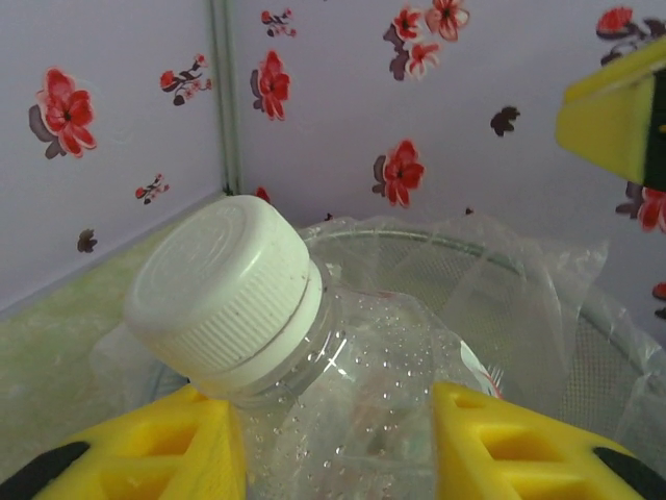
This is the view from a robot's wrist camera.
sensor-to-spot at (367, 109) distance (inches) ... 25.5
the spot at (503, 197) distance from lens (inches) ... 23.7
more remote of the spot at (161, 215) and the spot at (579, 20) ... spot at (161, 215)
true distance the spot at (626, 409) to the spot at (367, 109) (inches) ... 21.2
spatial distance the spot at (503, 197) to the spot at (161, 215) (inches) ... 23.3
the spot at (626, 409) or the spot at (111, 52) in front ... spot at (626, 409)
